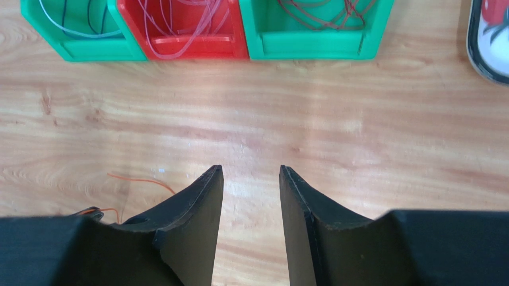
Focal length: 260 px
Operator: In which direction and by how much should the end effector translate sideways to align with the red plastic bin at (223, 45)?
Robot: left by 1.1 inches
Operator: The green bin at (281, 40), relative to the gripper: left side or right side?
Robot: right
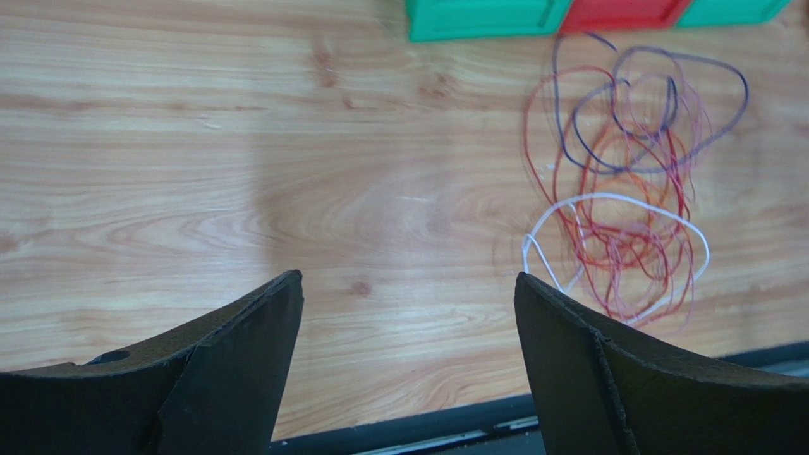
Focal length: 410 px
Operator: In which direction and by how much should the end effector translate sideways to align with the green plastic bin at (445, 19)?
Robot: right by 0.9 inches
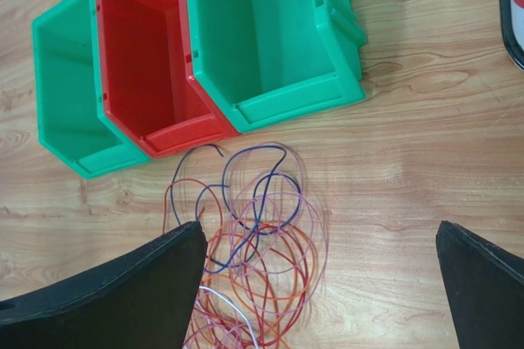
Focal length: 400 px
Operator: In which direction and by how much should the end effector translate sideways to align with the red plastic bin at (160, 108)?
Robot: left by 6.7 inches
